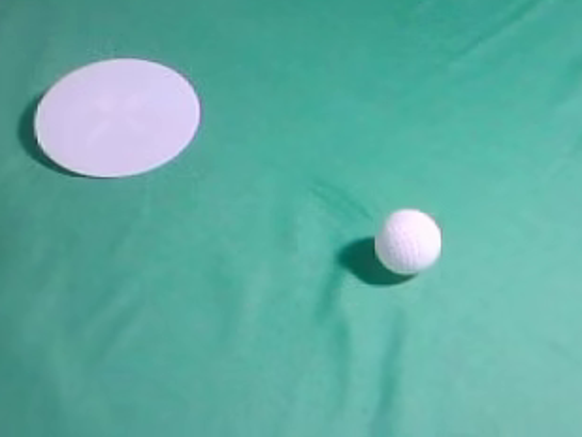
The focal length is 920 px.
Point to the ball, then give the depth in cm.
[411, 242], 54 cm
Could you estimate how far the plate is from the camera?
70 cm
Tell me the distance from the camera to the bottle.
Not in the image
